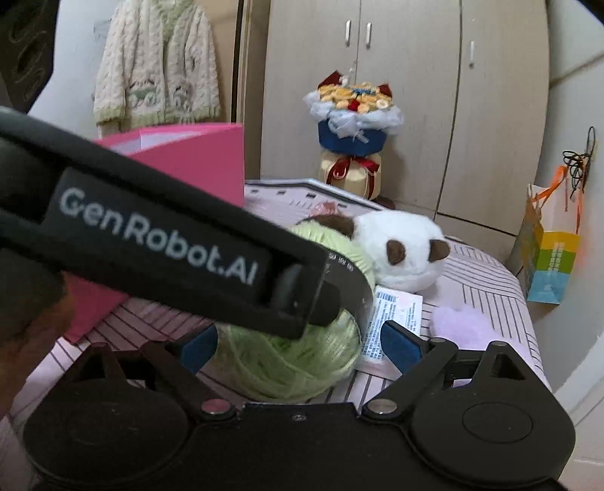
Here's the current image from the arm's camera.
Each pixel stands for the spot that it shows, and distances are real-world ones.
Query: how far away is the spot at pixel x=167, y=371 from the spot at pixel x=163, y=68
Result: Estimated: 1207 mm.
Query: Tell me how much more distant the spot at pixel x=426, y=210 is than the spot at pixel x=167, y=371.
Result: by 854 mm
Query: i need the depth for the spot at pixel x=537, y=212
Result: Somewhere near 444 mm.
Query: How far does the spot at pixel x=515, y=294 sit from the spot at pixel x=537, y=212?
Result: Close to 363 mm.
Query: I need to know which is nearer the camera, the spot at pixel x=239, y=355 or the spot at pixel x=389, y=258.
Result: Closer: the spot at pixel x=239, y=355
